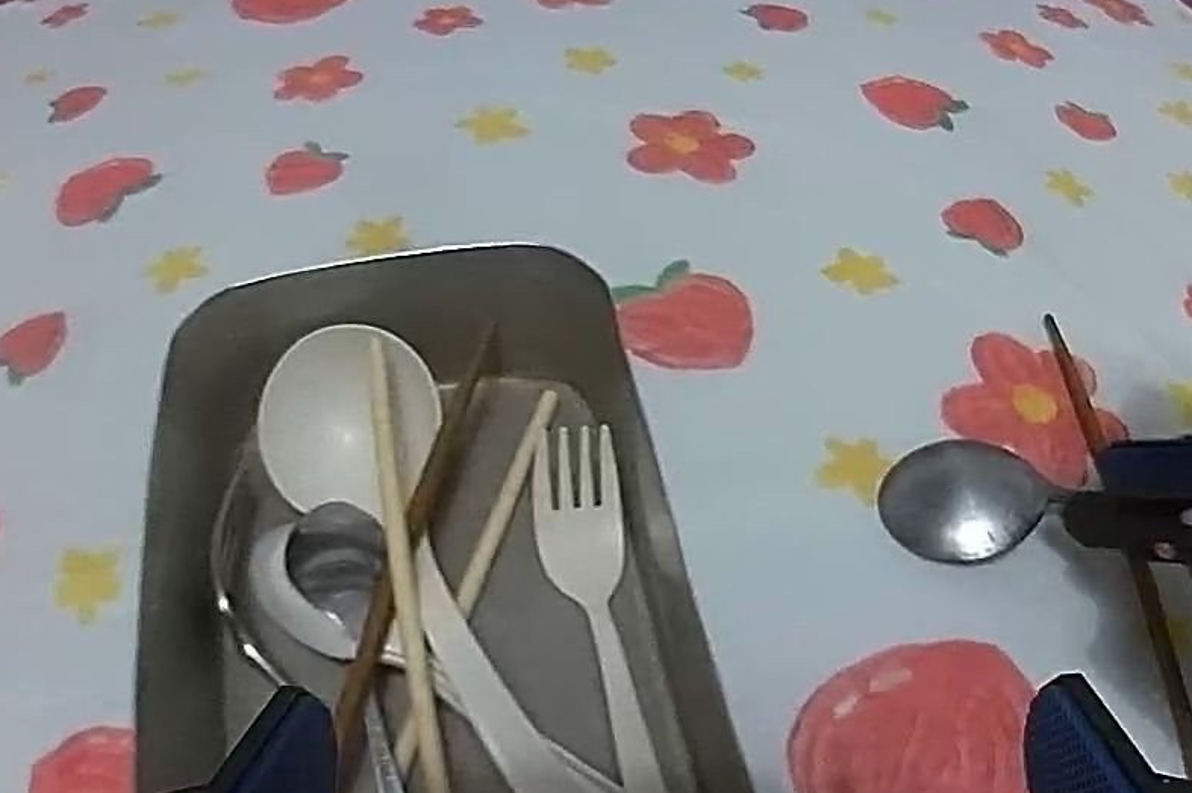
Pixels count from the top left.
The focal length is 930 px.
> To keep a tool well away from the fork at (579, 518), on which side of the metal spoon at (957, 497) should it wait, left or right in the image?
right
> Which direction, right or left as seen in the image, should the fork at (579, 518) be nudged to get it closer to the metal spoon at (957, 497)?
right
